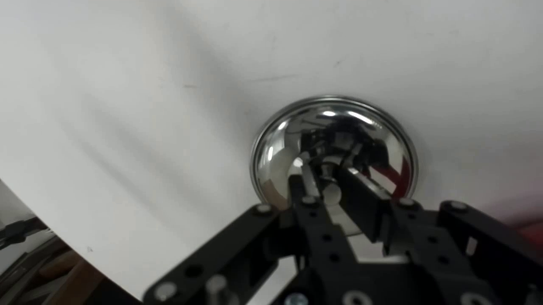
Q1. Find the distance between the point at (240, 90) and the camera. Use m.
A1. Approx. 0.166 metres

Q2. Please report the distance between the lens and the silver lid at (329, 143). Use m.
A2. Approx. 0.168 metres

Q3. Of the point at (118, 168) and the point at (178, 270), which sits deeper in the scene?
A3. The point at (118, 168)

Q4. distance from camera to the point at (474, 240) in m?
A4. Approx. 0.108 metres

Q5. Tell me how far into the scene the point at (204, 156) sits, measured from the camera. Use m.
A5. Approx. 0.193 metres

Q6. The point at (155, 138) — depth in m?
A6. Approx. 0.193 metres

